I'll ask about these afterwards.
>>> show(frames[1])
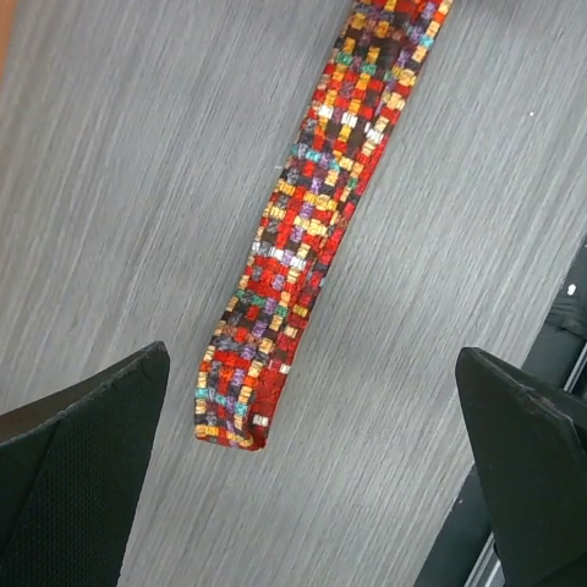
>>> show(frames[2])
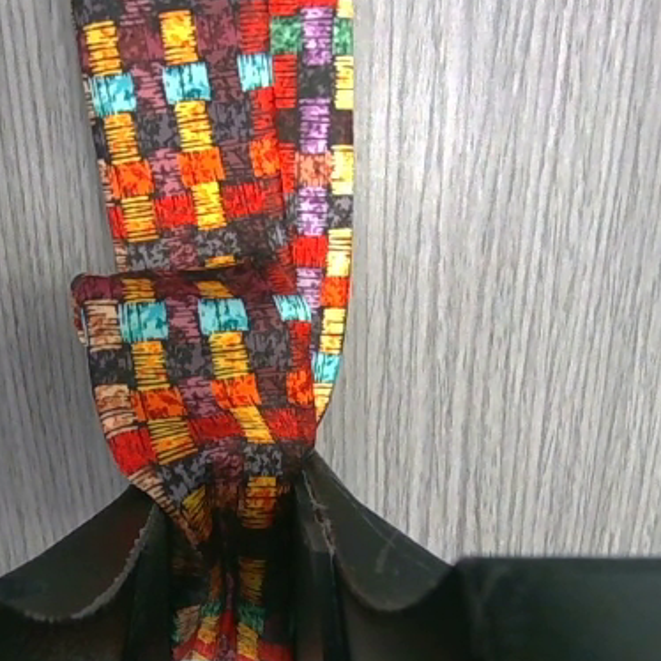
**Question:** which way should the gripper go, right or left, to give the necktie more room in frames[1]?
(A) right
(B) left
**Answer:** (B)

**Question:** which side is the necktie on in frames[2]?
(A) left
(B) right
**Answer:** (A)

